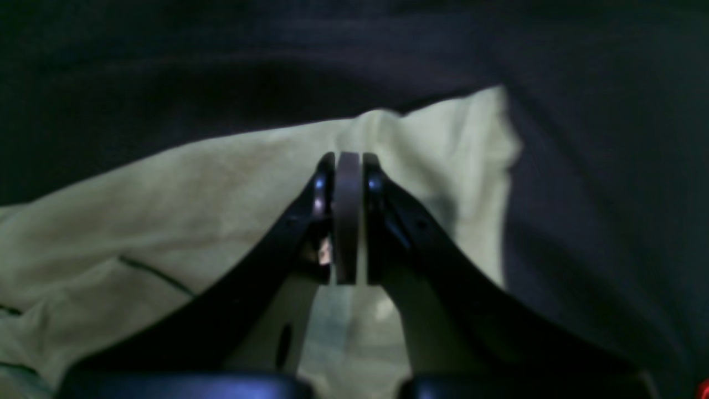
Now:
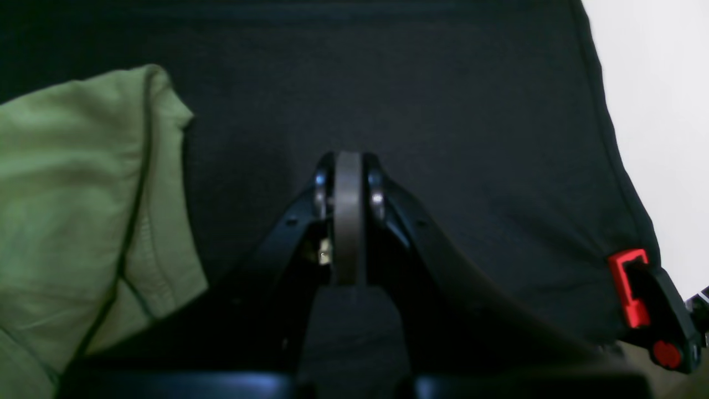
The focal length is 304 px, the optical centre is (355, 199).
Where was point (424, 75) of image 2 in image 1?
[521, 140]
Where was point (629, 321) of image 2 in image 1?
out of view
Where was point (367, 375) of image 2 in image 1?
out of view
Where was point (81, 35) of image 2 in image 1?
[66, 86]
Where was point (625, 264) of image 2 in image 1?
out of view
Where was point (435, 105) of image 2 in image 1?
[529, 187]
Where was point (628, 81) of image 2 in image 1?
out of view
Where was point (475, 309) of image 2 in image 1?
on the gripper
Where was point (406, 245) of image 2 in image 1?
on the gripper
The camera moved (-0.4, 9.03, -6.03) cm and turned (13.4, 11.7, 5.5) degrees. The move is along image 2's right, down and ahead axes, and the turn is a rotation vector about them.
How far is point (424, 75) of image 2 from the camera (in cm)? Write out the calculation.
In image 1: (521, 140)
Lens distortion: small
Without the rotation = (521, 140) rotated by (-13.4, -11.7, -5.5) degrees = (443, 203)
Disparity in y = 203 - 75 = 128 px
Pixels from centre = 203 - 199 = 4 px
Depth = (focal length × move down - pixels from centre × move ahead) / disparity = (304 × 9.03 - 4 × (-6.03)) / 128 = (2745.12 - (-24.12)) / 128 = 2769.24 / 128 = 21.6 cm
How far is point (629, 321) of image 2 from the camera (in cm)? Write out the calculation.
In image 1: out of view, so can't triangulate
Depth by eye ≈ 22.3 cm
